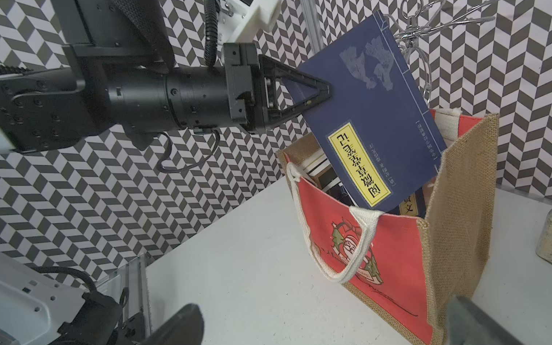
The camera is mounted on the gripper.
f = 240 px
Which is farther out, the spot at pixel x=209, y=313 or the spot at pixel x=390, y=48? Answer: The spot at pixel x=209, y=313
How far are the spot at pixel x=391, y=68 and the spot at pixel x=209, y=313 from each other? Answer: 49.5 centimetres
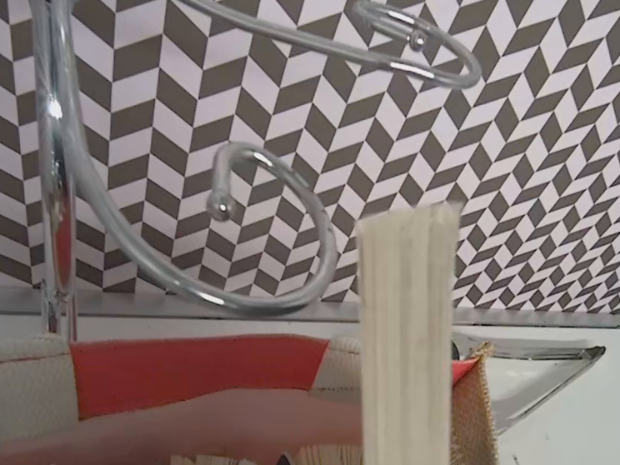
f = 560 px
Which is farther out, the spot at pixel x=124, y=39 or the spot at pixel x=130, y=410? Answer: The spot at pixel x=124, y=39
How far are the spot at pixel x=114, y=104 and the spot at pixel x=124, y=39 from each other? Answer: 4.3 centimetres
